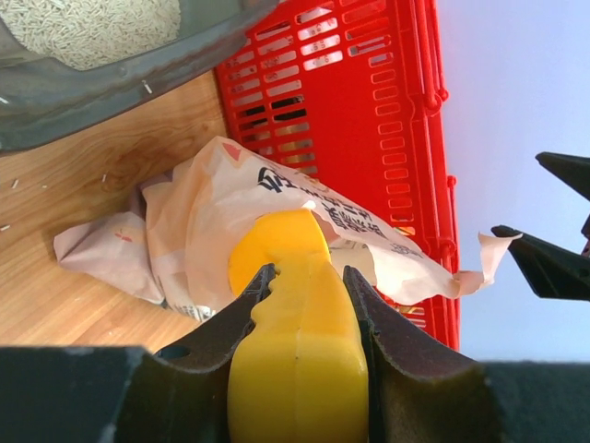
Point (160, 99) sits 15.4 inches from the camera.
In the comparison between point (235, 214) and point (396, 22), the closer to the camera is point (235, 214).
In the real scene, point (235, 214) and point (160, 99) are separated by 7.9 inches, point to point.
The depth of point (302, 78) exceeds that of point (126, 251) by 4.7 inches.
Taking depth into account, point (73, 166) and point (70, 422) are 12.3 inches apart.
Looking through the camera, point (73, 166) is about 11.8 inches away.
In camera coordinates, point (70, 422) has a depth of 1.2 inches.
